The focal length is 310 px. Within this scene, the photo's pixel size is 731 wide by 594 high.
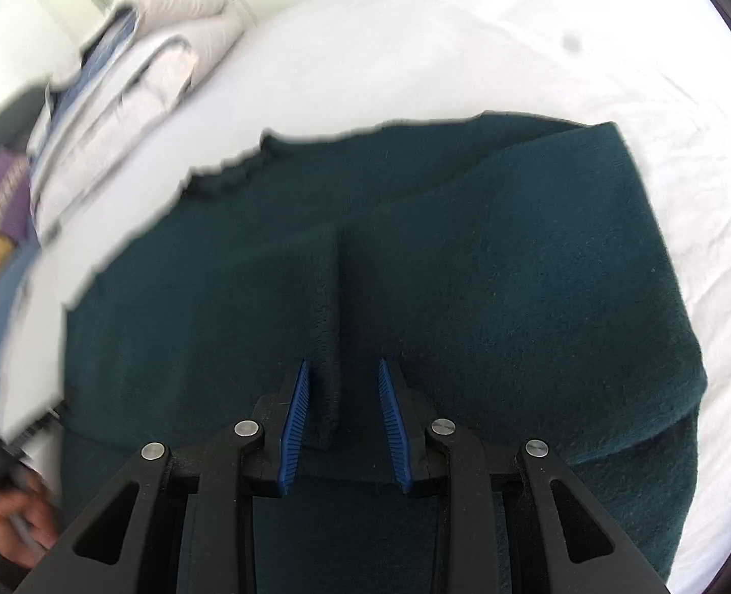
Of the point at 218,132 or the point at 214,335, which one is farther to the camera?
the point at 218,132

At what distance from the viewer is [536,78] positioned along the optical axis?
17.9 cm

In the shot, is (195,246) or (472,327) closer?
(472,327)

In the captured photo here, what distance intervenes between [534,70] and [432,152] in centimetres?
15.8

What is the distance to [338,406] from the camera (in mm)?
114

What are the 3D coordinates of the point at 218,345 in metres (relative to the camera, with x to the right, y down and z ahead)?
(-0.075, 0.025, 0.146)

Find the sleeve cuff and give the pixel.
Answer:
(325, 410)

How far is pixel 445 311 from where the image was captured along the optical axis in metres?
0.118

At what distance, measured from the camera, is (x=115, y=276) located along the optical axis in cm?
22.3

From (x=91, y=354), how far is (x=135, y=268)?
9.0 cm

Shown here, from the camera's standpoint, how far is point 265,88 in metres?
0.309

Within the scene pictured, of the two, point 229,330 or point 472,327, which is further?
point 229,330

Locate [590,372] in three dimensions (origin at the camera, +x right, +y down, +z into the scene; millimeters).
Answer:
(83, 28, 91)

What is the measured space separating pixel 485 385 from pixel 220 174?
0.232 metres

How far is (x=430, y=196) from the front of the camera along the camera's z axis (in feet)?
0.470

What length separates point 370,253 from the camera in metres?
0.142

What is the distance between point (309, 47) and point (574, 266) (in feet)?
1.499

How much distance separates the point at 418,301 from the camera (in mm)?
124

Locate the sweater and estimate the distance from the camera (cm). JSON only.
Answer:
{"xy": [503, 278], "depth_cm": 11.3}
